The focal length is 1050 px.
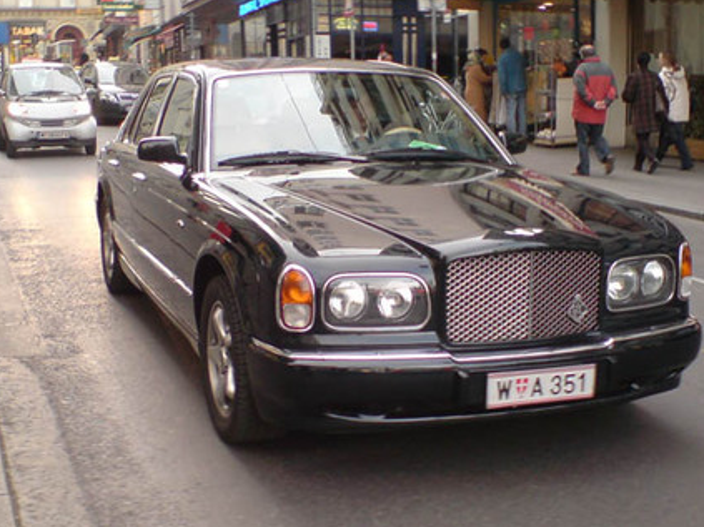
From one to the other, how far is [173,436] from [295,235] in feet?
3.86

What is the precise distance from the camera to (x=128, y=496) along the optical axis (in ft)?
12.8

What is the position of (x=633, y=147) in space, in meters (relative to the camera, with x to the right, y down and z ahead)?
(5.00, -2.07, 18.68)

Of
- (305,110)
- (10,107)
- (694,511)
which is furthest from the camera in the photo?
(10,107)

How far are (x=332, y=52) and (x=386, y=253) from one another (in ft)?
96.6

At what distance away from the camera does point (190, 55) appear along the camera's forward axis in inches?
1871

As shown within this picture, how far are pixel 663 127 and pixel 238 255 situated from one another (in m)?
12.3

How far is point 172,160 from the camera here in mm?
5244

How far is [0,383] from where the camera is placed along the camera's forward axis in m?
5.33

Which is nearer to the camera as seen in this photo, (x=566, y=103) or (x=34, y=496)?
(x=34, y=496)

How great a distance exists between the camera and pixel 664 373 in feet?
13.5

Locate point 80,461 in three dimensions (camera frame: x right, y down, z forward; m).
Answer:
(-1.10, 0.80, 4.25)

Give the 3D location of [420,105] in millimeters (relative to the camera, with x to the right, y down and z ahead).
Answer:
(361, -837, 5552)

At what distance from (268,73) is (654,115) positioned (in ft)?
35.2

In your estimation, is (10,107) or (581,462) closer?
(581,462)

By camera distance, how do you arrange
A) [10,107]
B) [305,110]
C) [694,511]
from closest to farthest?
[694,511] < [305,110] < [10,107]

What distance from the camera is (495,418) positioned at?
3810 mm

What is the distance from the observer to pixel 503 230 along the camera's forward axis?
154 inches

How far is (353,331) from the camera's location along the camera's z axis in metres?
3.74

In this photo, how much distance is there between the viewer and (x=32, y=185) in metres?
14.6

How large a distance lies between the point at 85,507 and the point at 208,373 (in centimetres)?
92

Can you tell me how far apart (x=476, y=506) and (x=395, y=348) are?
2.08ft

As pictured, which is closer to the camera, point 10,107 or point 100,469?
point 100,469
